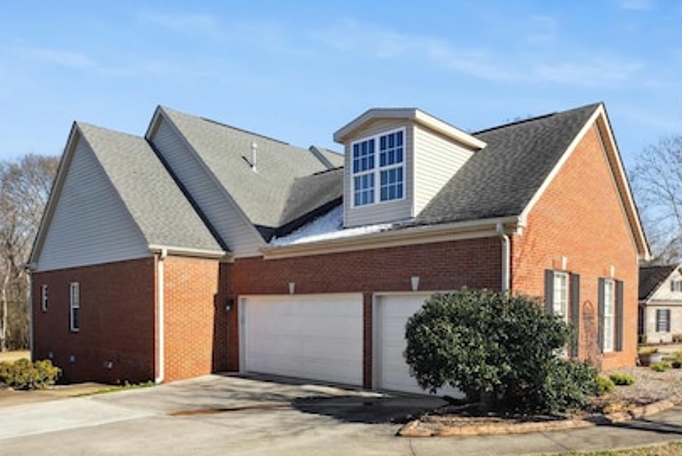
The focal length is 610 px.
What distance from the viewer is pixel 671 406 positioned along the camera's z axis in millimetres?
11861

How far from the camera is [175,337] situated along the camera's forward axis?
17403 millimetres

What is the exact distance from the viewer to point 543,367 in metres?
10.6

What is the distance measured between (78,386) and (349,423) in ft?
36.3

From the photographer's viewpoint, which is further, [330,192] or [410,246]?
[330,192]

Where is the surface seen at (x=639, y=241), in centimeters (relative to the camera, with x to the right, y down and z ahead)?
(937, 41, 1944)

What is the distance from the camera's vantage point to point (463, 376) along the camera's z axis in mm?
10439

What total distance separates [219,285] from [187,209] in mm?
2836

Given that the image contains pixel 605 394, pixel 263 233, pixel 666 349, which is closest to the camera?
pixel 605 394

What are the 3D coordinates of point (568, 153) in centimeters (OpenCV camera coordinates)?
(542, -177, 1467)

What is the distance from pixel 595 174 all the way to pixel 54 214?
59.6 feet

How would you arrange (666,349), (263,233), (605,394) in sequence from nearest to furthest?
1. (605,394)
2. (263,233)
3. (666,349)

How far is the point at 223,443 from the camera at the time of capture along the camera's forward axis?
30.8 feet

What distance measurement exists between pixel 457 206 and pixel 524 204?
1862 mm

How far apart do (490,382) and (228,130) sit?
15.6 meters

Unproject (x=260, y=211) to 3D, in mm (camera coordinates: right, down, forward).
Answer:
(-2517, -532, 19063)

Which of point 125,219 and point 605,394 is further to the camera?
point 125,219

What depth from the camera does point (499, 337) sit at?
10768 millimetres

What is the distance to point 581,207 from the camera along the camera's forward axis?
15.9 metres

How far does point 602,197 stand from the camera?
56.0ft

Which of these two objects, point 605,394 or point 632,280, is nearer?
point 605,394

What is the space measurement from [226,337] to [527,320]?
10.6 metres

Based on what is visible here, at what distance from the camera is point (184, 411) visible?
1244cm
